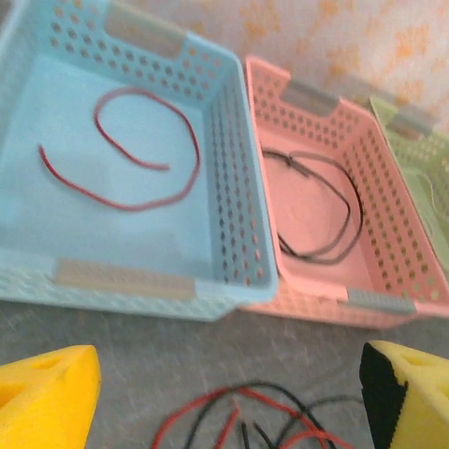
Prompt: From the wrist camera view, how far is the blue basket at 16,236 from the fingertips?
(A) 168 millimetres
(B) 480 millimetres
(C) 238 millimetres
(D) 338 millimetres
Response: (C) 238 millimetres

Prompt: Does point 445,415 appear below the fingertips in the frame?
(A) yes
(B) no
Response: (A) yes

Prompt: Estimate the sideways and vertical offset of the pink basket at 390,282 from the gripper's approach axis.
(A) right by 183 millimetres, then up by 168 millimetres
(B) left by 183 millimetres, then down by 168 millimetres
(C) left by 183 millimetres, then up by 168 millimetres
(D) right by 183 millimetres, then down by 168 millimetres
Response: (D) right by 183 millimetres, then down by 168 millimetres

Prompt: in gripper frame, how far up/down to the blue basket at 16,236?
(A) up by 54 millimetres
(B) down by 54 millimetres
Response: (B) down by 54 millimetres

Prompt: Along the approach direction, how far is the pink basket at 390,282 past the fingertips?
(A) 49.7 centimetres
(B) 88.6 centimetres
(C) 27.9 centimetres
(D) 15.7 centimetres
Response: (C) 27.9 centimetres

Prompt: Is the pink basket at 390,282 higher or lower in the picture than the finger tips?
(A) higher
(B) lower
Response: (A) higher

